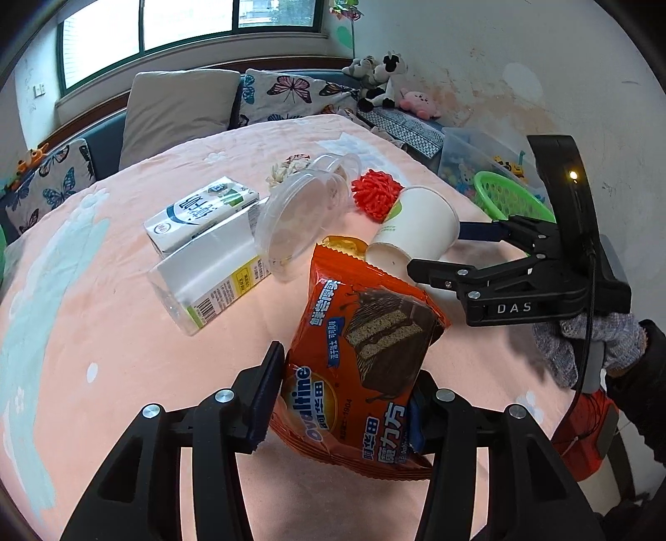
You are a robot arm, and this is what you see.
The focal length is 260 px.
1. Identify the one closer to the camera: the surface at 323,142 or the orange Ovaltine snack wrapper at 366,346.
orange Ovaltine snack wrapper at 366,346
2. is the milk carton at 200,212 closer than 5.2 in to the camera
No
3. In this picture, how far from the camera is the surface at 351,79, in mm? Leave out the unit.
1088
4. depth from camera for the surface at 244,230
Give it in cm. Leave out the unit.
22.3
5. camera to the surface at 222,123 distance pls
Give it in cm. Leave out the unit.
87.1
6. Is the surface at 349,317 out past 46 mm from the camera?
Yes
